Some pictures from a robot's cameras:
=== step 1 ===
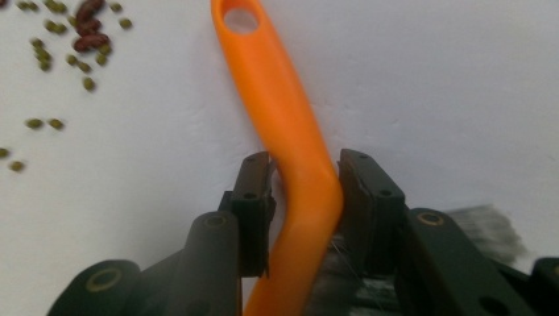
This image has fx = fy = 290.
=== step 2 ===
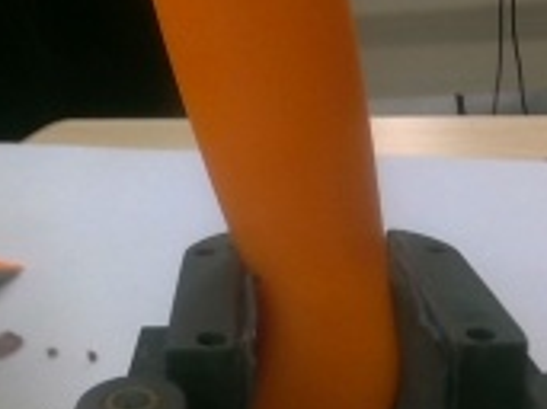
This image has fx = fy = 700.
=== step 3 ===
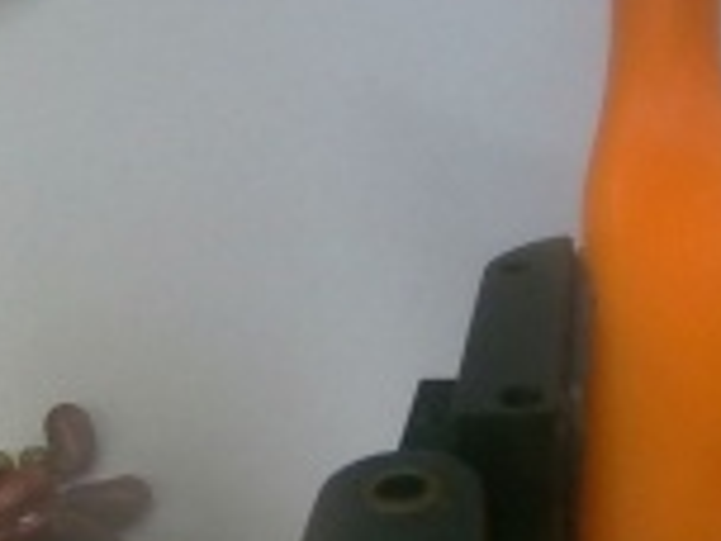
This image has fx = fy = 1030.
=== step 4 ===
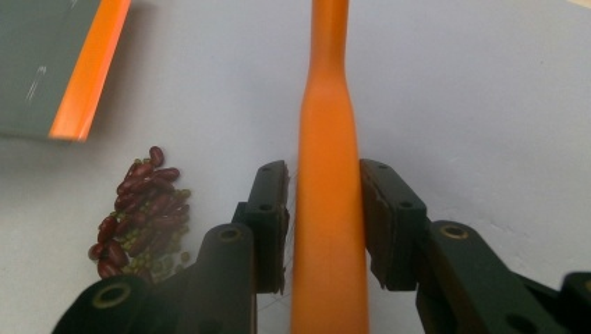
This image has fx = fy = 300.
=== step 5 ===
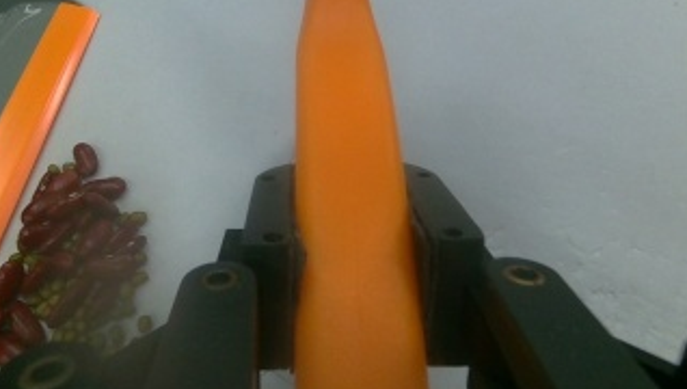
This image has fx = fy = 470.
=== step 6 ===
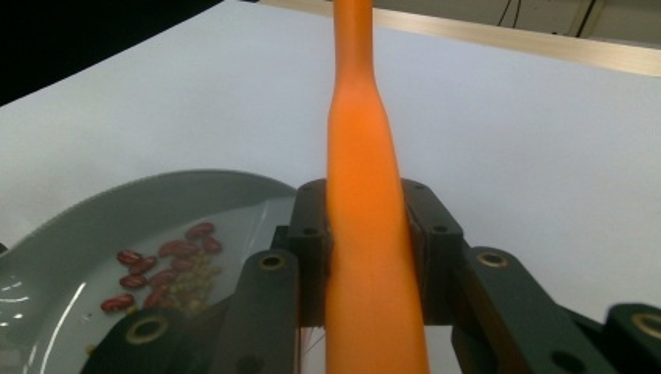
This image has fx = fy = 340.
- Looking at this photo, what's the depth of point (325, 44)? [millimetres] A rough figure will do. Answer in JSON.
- {"answer_mm": 385}
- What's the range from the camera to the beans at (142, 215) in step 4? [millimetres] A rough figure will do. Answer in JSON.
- {"answer_mm": 165}
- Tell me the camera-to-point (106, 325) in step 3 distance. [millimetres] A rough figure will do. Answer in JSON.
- {"answer_mm": 211}
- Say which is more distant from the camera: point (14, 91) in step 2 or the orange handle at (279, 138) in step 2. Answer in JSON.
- {"answer": "point (14, 91) in step 2"}
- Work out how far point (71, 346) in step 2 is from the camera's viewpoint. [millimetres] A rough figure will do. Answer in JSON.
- {"answer_mm": 347}
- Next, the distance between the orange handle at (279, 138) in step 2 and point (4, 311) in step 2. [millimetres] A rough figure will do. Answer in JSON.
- {"answer_mm": 351}
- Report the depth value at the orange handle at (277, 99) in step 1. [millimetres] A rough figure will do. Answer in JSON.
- {"answer_mm": 93}
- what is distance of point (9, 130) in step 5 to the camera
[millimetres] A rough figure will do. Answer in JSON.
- {"answer_mm": 167}
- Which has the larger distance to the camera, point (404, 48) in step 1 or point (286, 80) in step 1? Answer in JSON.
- {"answer": "point (404, 48) in step 1"}
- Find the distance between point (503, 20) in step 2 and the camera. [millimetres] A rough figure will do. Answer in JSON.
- {"answer_mm": 1405}
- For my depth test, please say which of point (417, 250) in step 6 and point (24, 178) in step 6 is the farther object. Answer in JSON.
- {"answer": "point (24, 178) in step 6"}
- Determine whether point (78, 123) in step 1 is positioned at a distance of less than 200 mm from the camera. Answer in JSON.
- {"answer": true}
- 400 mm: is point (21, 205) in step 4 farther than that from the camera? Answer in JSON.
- {"answer": false}
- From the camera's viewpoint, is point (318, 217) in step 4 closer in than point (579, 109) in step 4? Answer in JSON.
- {"answer": true}
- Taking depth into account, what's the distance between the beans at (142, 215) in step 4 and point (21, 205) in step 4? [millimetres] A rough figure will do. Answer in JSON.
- {"answer_mm": 77}
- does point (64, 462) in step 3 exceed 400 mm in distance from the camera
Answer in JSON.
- {"answer": false}
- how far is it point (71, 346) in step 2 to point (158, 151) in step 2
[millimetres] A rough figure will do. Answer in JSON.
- {"answer_mm": 236}
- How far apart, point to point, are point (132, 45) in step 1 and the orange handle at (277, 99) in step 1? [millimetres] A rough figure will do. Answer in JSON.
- {"answer_mm": 90}
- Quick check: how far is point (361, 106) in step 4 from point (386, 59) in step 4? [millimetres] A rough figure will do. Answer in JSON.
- {"answer_mm": 50}
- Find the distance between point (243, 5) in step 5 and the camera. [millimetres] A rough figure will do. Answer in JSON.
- {"answer_mm": 212}
